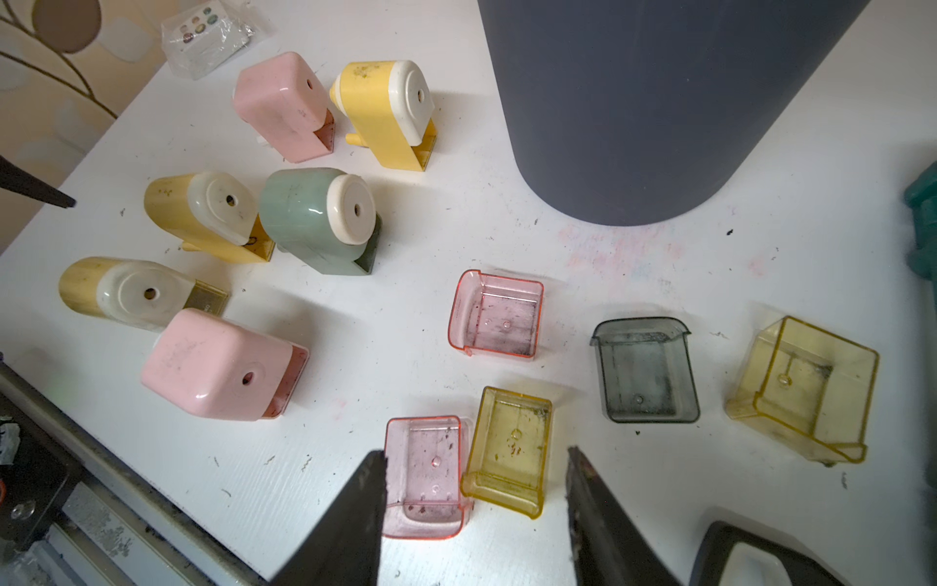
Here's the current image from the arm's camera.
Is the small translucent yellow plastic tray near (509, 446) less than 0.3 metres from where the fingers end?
yes
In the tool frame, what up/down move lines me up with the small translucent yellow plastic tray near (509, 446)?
down by 0.100 metres
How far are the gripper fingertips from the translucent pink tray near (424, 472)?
roughly 0.156 metres
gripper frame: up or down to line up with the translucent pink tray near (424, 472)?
down
